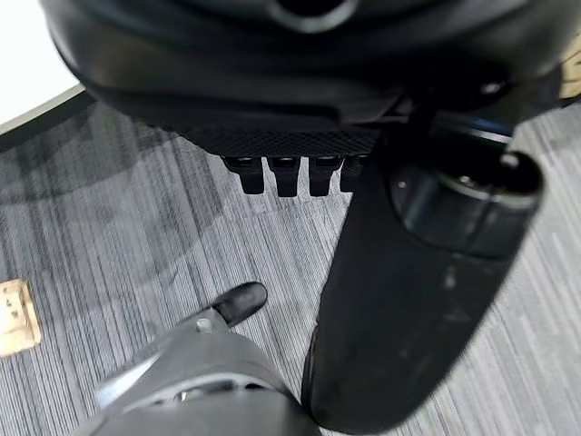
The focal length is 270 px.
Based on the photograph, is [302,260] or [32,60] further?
[302,260]

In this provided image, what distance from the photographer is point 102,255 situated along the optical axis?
0.55m

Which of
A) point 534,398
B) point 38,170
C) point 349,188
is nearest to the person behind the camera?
point 349,188

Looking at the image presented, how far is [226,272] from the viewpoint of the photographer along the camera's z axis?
611 millimetres

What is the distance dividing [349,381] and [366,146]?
60 mm

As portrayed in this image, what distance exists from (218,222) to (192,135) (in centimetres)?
58.4

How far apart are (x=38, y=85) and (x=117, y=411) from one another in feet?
0.96

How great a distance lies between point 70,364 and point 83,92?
0.51 m

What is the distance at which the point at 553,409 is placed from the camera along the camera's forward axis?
0.79 m

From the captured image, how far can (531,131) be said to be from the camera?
112.9cm

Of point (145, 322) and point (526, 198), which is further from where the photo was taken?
point (145, 322)

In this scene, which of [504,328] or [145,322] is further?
[504,328]

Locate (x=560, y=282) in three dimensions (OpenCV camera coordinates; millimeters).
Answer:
(890, 182, 951)

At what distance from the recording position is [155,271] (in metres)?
0.57

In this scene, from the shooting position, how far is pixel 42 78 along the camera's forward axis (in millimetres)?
241

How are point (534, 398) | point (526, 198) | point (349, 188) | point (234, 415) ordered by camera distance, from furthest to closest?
point (534, 398) → point (349, 188) → point (234, 415) → point (526, 198)

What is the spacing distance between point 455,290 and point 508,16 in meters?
0.04

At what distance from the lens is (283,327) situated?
621 millimetres

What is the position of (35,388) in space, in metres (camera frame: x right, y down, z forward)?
(-0.481, 0.284, 0.482)

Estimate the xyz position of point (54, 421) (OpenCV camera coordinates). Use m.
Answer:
(-0.446, 0.344, 0.480)

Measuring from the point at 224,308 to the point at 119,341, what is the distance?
0.20 meters

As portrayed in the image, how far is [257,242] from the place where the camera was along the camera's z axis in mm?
647

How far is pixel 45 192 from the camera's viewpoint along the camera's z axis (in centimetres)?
54.3
